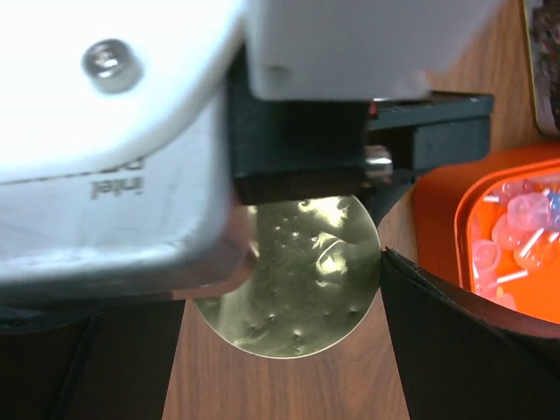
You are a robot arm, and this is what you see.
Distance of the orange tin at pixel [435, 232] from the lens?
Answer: roughly 7.1 in
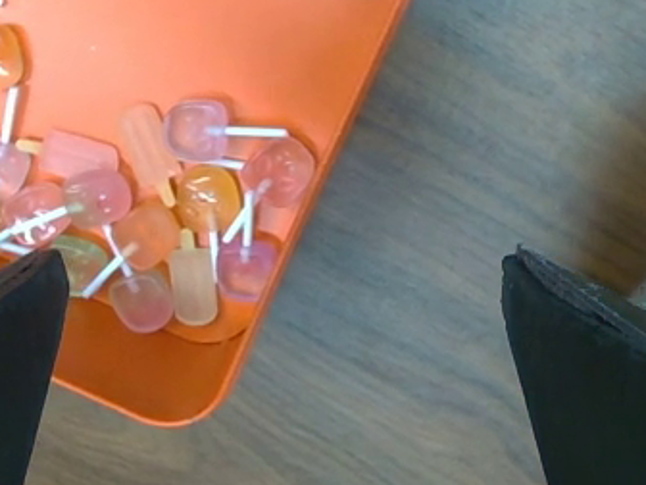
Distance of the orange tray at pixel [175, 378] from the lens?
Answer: roughly 9.9 in
